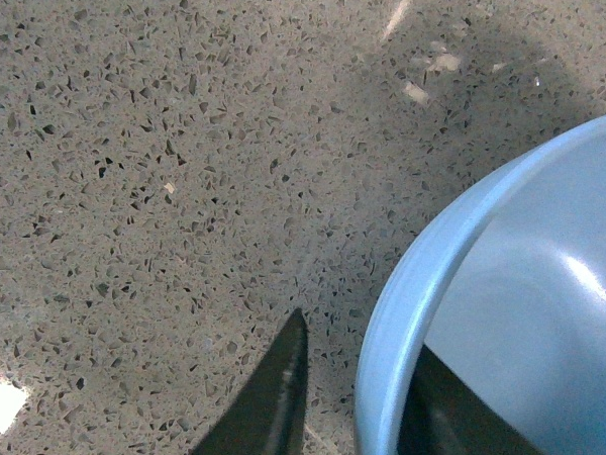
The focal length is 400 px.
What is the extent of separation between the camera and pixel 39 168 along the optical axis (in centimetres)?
10.2

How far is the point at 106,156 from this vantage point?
105mm

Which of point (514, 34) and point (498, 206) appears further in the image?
point (514, 34)

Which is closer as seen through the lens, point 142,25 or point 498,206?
point 498,206

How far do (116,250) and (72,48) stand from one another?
0.175 ft

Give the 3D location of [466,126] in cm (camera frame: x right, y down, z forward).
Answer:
(5.2, -3.2, 13.0)

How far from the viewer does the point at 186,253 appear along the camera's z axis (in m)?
0.111

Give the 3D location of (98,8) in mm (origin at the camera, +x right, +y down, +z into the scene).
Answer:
(-53, -57, 105)

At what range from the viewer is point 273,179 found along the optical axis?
0.116 m

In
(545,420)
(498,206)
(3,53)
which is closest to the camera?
(498,206)

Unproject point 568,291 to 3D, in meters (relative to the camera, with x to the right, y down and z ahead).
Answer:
(0.086, 0.021, 0.130)

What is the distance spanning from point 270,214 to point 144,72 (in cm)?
5.1

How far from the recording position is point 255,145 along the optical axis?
0.115 metres

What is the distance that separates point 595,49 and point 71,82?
0.557ft

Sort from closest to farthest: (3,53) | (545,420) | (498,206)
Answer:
(498,206) < (3,53) < (545,420)

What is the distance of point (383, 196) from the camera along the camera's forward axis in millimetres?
124

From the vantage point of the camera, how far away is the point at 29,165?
3.99 inches

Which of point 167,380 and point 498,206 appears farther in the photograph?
point 167,380

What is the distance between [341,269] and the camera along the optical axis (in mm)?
120

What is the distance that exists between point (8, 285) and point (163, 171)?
0.048 meters

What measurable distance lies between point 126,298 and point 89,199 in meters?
0.028

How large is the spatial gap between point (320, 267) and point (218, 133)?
0.048m

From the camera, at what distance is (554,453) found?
124mm
